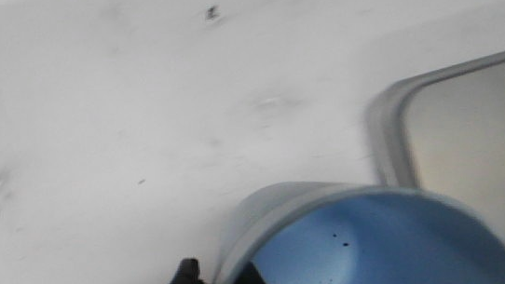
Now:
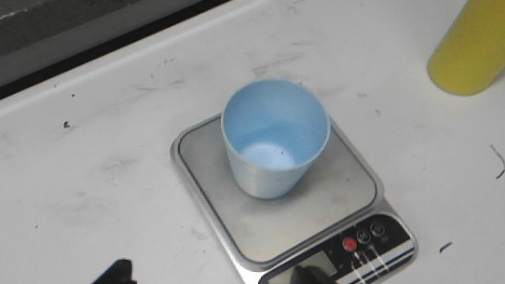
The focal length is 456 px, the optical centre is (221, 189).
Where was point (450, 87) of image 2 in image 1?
out of view
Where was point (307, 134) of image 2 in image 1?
out of view
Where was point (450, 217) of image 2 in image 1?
out of view
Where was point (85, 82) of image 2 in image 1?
out of view
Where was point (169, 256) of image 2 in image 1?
hidden
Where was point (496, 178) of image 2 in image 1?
out of view
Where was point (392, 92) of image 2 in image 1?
out of view
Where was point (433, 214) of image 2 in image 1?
out of view
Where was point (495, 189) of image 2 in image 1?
out of view
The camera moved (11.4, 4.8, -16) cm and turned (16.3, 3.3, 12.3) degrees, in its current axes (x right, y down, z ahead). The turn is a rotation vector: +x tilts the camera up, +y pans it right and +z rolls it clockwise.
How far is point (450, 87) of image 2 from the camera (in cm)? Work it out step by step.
Same point in image 1: out of view, so can't triangulate
Estimated depth ~ 46.5 cm
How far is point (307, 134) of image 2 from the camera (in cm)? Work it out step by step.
Same point in image 1: out of view, so can't triangulate
Estimated depth ~ 35.0 cm
